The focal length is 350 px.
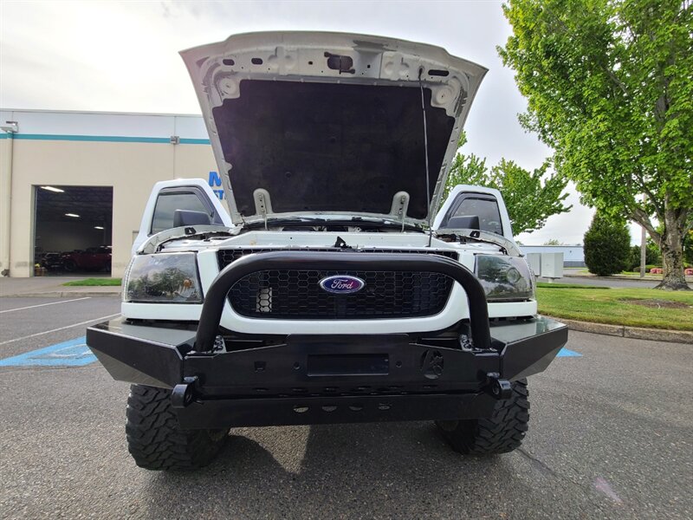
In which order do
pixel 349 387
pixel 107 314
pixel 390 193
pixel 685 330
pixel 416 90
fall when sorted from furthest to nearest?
pixel 107 314 > pixel 685 330 > pixel 390 193 > pixel 416 90 > pixel 349 387

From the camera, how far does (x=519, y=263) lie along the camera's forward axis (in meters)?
1.90

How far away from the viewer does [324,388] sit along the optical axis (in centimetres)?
139

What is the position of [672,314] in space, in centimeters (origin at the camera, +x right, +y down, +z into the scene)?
(607, 101, 659)

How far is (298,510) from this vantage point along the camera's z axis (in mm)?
1614

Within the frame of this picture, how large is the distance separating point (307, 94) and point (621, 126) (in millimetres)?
11412

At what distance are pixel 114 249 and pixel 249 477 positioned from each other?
17.6 m

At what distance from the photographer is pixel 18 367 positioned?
12.4ft

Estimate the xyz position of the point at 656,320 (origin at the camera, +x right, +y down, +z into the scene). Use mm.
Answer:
(5142, 1000, 5887)

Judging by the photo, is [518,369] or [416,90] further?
[416,90]

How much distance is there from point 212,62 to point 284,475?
2.32 metres

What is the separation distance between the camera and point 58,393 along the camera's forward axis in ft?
9.91

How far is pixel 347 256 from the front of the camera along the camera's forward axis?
4.43 feet

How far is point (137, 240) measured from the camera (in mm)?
2711

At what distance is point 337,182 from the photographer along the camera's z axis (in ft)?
9.25

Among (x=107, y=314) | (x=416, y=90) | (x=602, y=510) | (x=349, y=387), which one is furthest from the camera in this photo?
(x=107, y=314)

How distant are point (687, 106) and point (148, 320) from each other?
41.6 feet

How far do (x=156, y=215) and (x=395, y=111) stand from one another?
7.88 ft

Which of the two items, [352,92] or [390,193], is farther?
[390,193]

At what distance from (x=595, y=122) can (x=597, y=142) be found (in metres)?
0.55

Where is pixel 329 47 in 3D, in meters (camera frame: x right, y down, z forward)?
(-0.10, -1.20, 1.99)

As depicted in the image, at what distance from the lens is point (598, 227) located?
79.3 ft

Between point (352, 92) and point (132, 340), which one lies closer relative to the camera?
point (132, 340)
